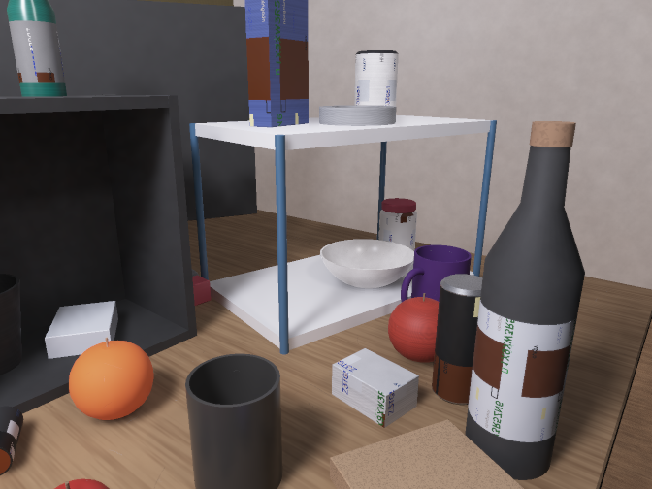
Operator: the spot at 102,187 further from lens than the box near 374,386
Robot: Yep.
Operator: Depth comparison between the bowl near 367,258 and the spot at 190,313: which is farther?
Robot: The bowl near 367,258.
Operator: Find the distance between the box near 374,386 and the bottle near 528,316.
Robot: 17.6 centimetres.
Operator: Depth check: which is nearer the camera, the spot at 407,200 or the bottle near 528,316?
Robot: The bottle near 528,316.
Operator: What's the z-distance of the spot at 263,302 from the camera?
Robot: 73.7 centimetres.
Operator: is the spot at 3,144 more distant from the lens than the spot at 186,178
Robot: Nope.
Operator: What's the distance to the spot at 117,280 from the camera position?
Robot: 73.9 centimetres.
